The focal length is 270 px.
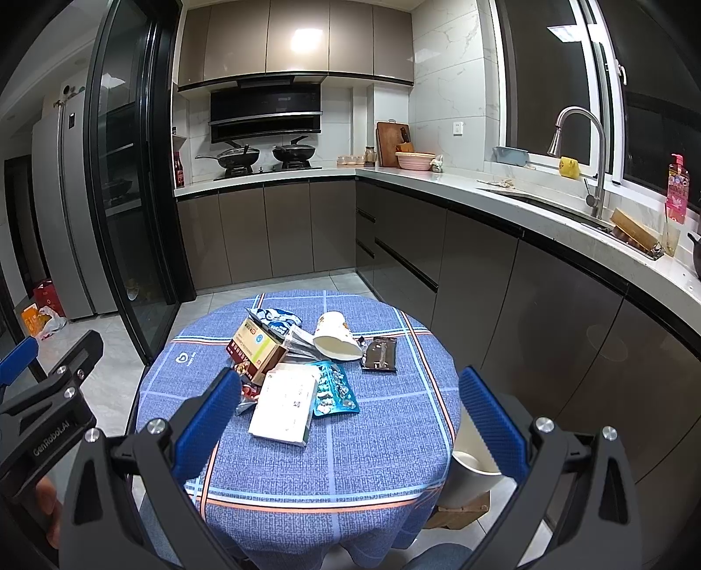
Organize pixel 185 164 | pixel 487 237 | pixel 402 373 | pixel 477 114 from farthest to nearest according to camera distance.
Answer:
1. pixel 185 164
2. pixel 477 114
3. pixel 487 237
4. pixel 402 373

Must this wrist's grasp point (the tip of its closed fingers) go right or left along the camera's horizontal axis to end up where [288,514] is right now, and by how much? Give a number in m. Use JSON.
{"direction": "left", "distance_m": 0.067}

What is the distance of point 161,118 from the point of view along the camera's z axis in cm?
108.2

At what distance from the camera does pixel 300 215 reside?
1731 millimetres

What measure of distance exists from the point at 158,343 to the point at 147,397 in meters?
1.152

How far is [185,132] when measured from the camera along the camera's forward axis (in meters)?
1.557

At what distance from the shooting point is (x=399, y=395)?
36.7 centimetres

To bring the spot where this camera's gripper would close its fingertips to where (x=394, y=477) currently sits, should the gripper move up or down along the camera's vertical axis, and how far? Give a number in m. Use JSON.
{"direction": "down", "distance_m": 0.174}

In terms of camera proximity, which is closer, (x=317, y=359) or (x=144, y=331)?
(x=317, y=359)

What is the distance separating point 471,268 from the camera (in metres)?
0.802

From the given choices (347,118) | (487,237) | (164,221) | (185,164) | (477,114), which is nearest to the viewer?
(487,237)

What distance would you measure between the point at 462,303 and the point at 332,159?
1.754m

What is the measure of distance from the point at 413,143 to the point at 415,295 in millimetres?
1383

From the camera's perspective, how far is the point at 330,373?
39.4 cm

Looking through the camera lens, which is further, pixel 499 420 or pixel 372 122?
pixel 372 122

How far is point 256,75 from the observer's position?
133.8 centimetres

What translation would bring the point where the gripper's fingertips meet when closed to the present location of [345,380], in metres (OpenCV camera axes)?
(-0.011, 0.097, 0.264)

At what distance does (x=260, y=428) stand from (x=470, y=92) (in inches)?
70.85

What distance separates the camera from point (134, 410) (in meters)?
0.813

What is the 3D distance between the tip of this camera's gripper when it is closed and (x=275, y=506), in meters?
0.228

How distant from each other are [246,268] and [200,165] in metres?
0.994

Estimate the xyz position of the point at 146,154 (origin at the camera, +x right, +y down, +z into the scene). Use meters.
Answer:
(-1.233, -0.828, 1.108)

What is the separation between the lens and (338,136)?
6.552 feet

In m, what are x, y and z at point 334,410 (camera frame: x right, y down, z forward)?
(-0.023, 0.159, 0.338)

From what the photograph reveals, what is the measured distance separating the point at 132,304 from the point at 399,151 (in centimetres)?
195.9

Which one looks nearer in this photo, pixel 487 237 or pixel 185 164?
pixel 487 237

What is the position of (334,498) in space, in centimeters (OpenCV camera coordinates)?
(-1.9, 22.3, 23.0)
